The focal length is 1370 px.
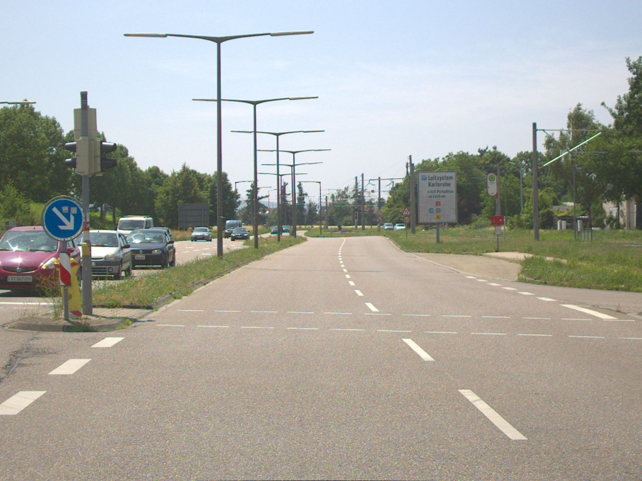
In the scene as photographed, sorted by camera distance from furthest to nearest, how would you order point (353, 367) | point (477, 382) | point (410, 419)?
point (353, 367) > point (477, 382) > point (410, 419)

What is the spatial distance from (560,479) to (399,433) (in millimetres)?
1950

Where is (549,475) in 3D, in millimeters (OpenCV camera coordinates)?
(1408, 1443, 8513)

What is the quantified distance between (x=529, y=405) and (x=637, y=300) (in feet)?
58.3

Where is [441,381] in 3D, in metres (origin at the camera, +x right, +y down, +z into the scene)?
(1.18, 1.37, 13.46)

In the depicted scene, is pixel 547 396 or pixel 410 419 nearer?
pixel 410 419

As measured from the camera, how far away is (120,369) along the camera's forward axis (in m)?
14.4

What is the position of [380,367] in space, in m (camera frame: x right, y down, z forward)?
(0.64, 1.35, 14.77)

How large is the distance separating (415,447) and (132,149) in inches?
470

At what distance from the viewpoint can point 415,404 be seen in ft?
38.5

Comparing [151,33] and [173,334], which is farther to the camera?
[151,33]

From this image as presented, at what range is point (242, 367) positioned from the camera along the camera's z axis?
48.0ft

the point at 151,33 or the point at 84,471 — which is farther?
the point at 151,33

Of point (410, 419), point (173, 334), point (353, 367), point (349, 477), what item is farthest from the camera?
point (173, 334)

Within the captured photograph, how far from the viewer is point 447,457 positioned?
9.09 metres

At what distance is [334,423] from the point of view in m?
10.6

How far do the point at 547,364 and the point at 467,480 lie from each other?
7.28 metres

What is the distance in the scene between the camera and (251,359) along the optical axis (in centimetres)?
1551

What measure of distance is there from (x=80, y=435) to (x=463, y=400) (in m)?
3.58

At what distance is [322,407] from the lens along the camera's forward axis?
449 inches

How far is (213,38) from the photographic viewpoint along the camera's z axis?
53.6 metres

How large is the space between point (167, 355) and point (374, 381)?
10.8 ft

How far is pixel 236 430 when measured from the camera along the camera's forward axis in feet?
33.6
